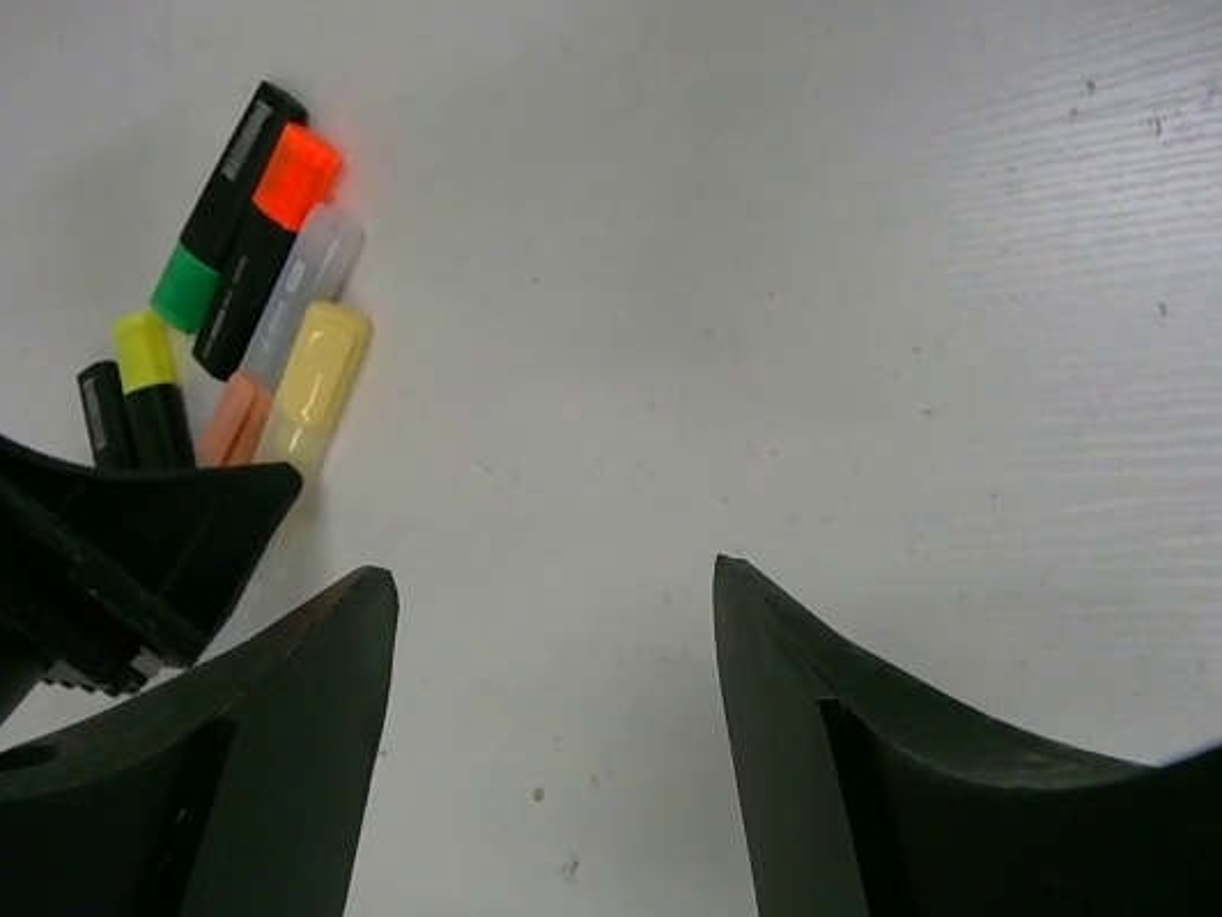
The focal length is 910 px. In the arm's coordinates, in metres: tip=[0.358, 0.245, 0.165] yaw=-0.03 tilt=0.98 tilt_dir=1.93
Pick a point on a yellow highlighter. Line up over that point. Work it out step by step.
Yellow highlighter: at (334, 336)
Where the gripper would land: (797, 526)
Offset right in the picture ≈ -0.164 m
Offset up in the picture ≈ 0.067 m
Picture right, in the arm's axes = (cos(yaw), sin(yaw)) = (cos(-0.03), sin(-0.03)) = (1.000, -0.030)
Picture up, in the arm's axes = (-sin(yaw), cos(yaw)) = (0.030, 1.000)
Move = offset right × picture right + offset up × picture up = -0.164 × (1.000, -0.030) + 0.067 × (0.030, 1.000) = (-0.162, 0.072) m
New position = tip + move = (0.358, 0.245) + (-0.162, 0.072) = (0.196, 0.317) m
Length of the move = √((-0.162)² + 0.072²) = 0.177 m
Lined up already (within 0.02 m)? 0.177 ≥ 0.02, so no
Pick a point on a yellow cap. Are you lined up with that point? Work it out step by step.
Yellow cap: at (145, 352)
Where the gripper would land: (797, 526)
Offset right in the picture ≈ -0.272 m
Offset up in the picture ≈ 0.070 m
Picture right, in the arm's axes = (cos(yaw), sin(yaw)) = (cos(-0.03), sin(-0.03)) = (1.000, -0.030)
Picture up, in the arm's axes = (-sin(yaw), cos(yaw)) = (0.030, 1.000)
Move = offset right × picture right + offset up × picture up = -0.272 × (1.000, -0.030) + 0.070 × (0.030, 1.000) = (-0.270, 0.078) m
New position = tip + move = (0.358, 0.245) + (-0.270, 0.078) = (0.088, 0.323) m
Length of the move = √((-0.270)² + 0.078²) = 0.281 m
Lined up (within 0.02 m)? 0.281 ≥ 0.02, so no
